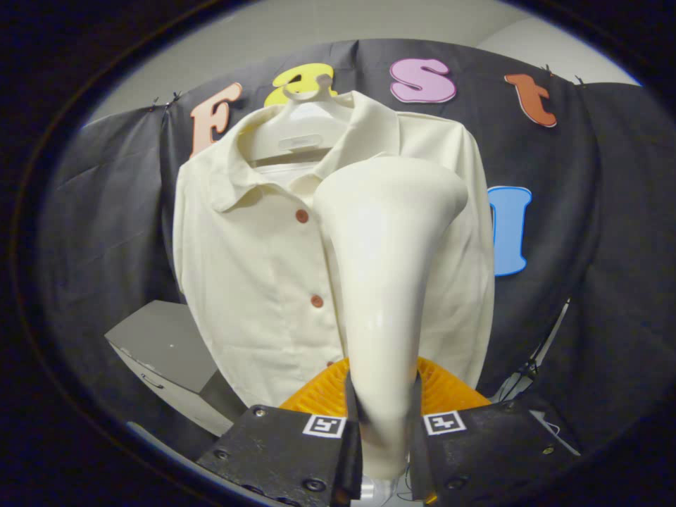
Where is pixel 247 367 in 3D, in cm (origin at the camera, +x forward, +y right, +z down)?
(28.4, -14.4, 18.5)

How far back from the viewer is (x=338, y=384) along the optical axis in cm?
9.9

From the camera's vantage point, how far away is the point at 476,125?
45.4cm

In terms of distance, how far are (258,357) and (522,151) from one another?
32.05 inches

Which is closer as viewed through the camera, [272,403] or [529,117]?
[272,403]

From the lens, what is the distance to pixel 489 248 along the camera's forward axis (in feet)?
0.734

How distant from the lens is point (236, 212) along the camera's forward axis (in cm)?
23.9

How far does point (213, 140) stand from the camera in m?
0.640

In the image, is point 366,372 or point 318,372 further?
point 318,372

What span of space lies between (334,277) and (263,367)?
0.627 ft

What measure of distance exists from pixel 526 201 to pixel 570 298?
1.646 feet

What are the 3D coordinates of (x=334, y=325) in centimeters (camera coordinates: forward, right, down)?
(24.2, -0.7, 9.0)

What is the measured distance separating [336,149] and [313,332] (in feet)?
0.720

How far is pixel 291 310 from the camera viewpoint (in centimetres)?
24.8

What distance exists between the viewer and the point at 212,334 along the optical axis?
28.5 cm

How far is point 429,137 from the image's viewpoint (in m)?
0.200

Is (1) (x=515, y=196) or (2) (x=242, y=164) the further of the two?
(1) (x=515, y=196)

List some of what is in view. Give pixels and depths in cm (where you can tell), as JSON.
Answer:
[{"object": "hanger", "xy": [300, 134]}, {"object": "black cloth wall", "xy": [634, 246]}, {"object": "garment steamer", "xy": [388, 267]}, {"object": "shirt", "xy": [261, 282], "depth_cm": 24.9}]
